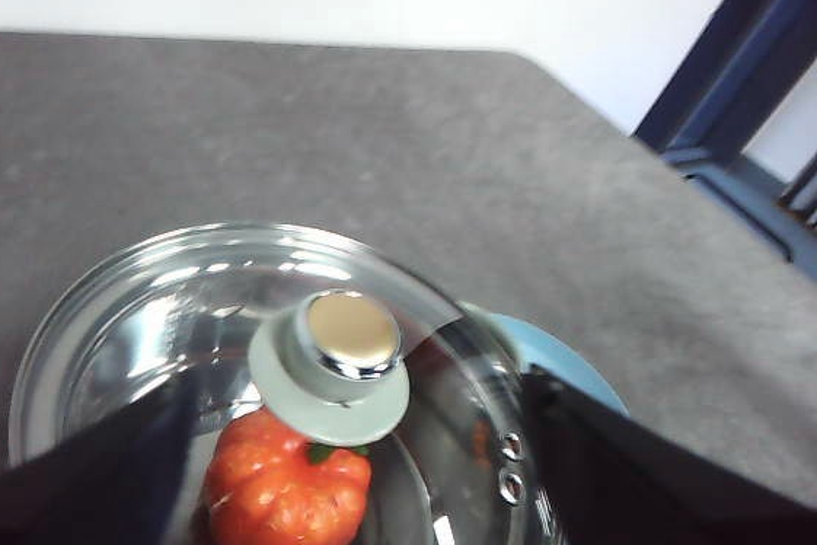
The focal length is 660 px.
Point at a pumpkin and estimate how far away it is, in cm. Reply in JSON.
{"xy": [287, 493], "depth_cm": 30.3}
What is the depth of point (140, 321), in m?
0.33
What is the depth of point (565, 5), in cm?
115.7
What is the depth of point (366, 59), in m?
0.94
